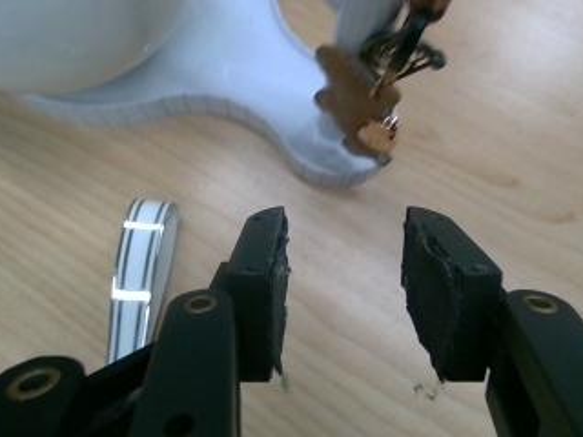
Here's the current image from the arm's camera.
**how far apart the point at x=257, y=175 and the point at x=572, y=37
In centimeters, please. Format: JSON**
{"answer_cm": 20.5}

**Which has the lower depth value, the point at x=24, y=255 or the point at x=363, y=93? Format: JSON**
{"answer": "point at x=363, y=93"}

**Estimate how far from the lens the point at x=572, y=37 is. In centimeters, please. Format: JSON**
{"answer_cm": 22.4}

